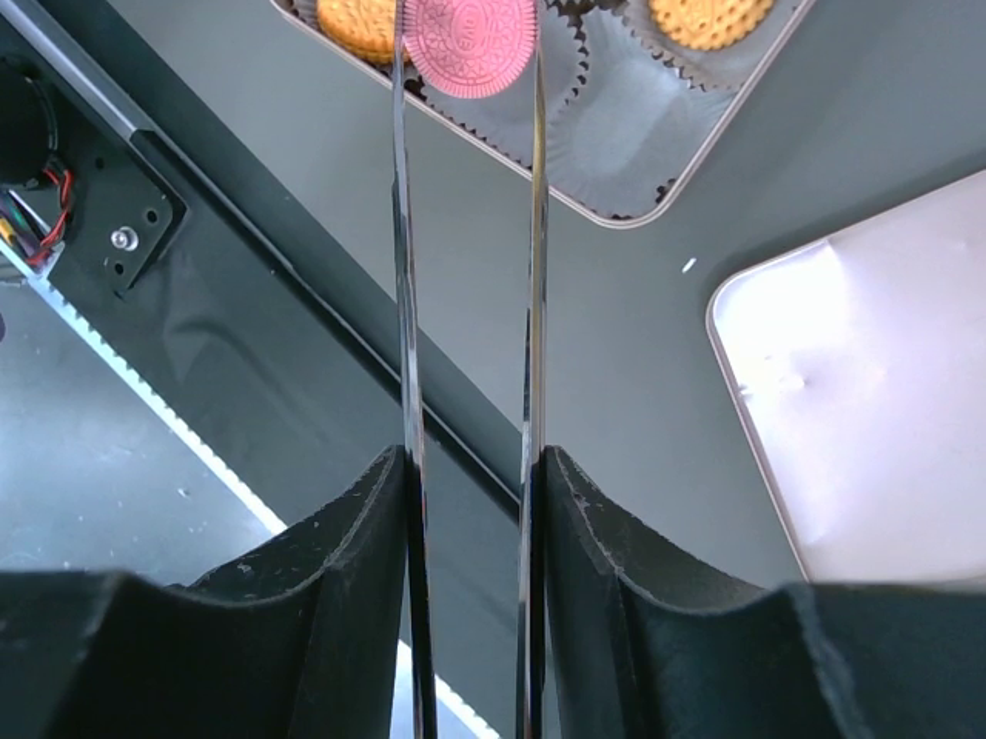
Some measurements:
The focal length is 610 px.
Swiping the orange swirl biscuit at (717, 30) toward the gripper: right or left, from the camera's view? Format: JSON
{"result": "left"}
Which way should I slide the picture under the crop box to centre the orange swirl biscuit, left or right? Format: JSON
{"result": "left"}
